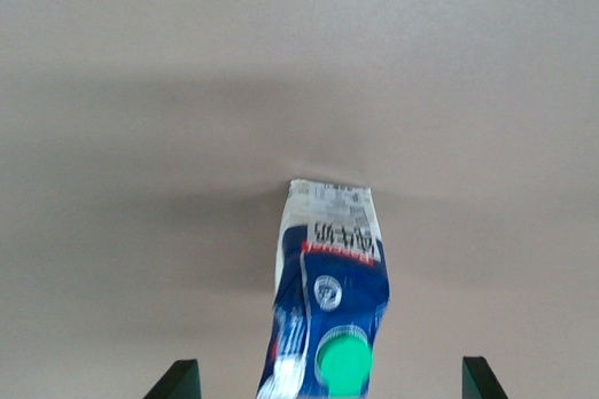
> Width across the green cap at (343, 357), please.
Looks like 0.03 metres.
